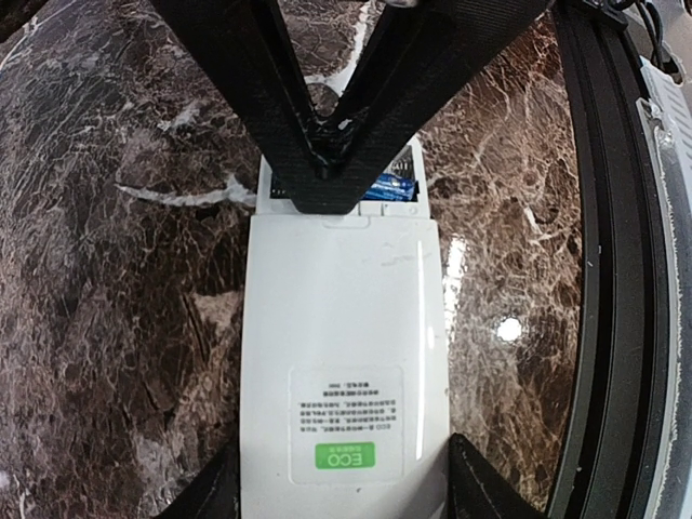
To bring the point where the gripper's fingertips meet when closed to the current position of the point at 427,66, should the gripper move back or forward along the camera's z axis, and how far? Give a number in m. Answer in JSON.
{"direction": "back", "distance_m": 0.034}

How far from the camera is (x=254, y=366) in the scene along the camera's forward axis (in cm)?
9.0

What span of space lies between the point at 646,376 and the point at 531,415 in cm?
6.3

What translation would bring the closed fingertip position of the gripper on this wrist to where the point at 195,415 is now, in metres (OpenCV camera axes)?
(-0.045, -0.008, 0.007)

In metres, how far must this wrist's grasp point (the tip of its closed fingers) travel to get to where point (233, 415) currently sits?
0.035

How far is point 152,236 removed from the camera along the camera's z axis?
4.57 inches

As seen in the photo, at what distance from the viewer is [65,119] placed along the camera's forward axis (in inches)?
5.12

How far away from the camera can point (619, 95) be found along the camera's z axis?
0.165 m

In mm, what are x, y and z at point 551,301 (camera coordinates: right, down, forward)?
(79, 15, 120)

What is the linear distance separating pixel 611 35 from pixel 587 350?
25.0cm

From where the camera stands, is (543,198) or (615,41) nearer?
(543,198)

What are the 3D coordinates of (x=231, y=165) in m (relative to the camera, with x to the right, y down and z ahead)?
(-0.038, -0.034, 0.127)

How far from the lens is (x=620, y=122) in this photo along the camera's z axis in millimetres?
156

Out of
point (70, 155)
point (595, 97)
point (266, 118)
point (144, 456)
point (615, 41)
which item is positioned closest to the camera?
point (266, 118)

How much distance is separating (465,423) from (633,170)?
0.508ft

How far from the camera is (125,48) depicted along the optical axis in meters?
0.146

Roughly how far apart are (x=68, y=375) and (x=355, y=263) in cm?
10.2

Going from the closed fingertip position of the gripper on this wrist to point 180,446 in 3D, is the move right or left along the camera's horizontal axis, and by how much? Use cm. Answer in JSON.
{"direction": "left", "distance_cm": 5.0}

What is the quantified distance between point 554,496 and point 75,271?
0.614 ft

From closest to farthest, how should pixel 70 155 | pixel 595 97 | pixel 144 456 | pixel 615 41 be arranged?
pixel 144 456 < pixel 70 155 < pixel 595 97 < pixel 615 41

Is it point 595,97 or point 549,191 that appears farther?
point 595,97

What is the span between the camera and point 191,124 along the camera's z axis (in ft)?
0.432

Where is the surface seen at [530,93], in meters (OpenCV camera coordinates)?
(0.096, -0.083, 0.154)

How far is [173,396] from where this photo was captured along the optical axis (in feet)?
0.329

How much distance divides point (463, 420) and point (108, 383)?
0.113m

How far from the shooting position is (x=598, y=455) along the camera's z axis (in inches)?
3.98

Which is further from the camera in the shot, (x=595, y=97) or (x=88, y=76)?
(x=595, y=97)
